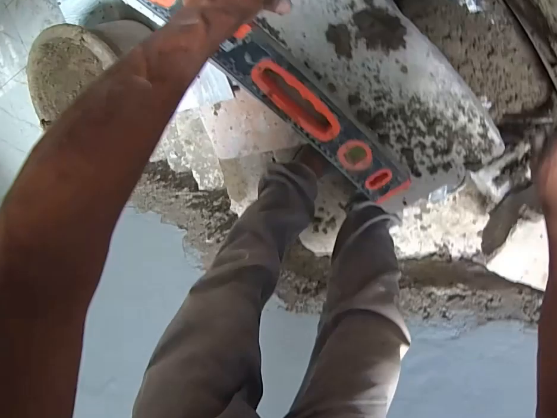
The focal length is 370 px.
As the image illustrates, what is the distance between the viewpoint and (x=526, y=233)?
0.532 m

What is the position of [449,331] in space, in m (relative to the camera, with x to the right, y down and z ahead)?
(0.388, 0.276, 0.736)

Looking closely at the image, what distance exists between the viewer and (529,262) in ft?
1.859

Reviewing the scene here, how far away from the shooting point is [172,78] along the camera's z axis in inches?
8.57

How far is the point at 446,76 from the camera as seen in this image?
36.4cm

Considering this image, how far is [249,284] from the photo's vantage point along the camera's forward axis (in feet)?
1.815

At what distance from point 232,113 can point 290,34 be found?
1.088 feet

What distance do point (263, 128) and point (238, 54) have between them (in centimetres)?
32.9

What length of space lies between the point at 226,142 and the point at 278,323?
1.529 feet

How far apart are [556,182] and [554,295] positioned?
12.6 centimetres

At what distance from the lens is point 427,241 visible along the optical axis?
0.908 metres

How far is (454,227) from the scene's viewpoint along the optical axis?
850mm

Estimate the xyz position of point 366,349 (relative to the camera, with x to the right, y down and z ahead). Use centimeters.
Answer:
(12.4, 20.1, 48.5)

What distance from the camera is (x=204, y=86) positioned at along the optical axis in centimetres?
63.7

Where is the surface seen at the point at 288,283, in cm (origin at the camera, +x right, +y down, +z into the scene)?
(2.7, 20.9, 101.1)

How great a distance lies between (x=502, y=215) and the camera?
0.604 meters
